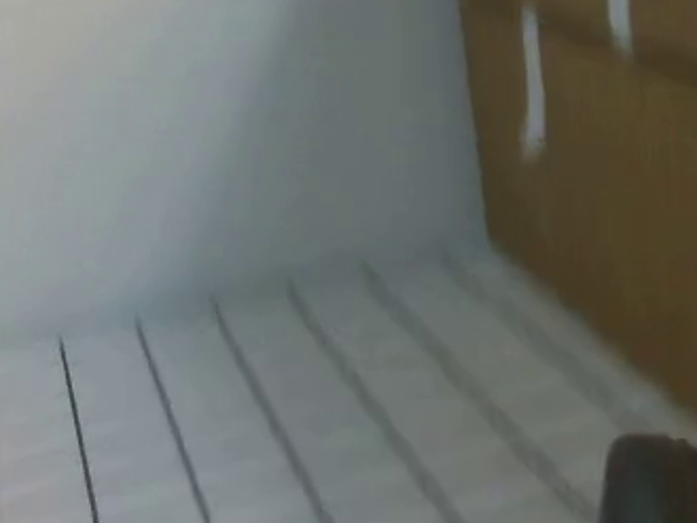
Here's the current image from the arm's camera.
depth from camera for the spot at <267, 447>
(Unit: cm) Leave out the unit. 59.6
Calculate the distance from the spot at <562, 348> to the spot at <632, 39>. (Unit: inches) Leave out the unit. 6.6
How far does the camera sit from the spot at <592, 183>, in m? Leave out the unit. 0.599
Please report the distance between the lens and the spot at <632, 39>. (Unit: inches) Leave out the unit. 20.7
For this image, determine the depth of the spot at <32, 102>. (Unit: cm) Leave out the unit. 71.7
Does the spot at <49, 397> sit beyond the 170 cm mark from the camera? no
